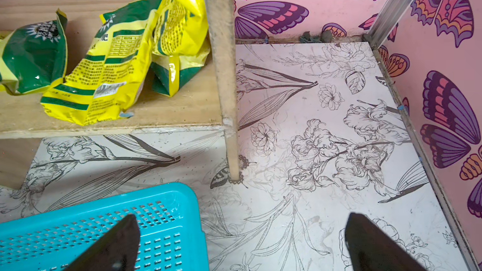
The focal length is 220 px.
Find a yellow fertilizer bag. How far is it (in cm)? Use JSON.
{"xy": [98, 91], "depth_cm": 19.3}
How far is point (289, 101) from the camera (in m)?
0.47
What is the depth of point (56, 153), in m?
0.41
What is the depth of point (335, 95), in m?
0.48
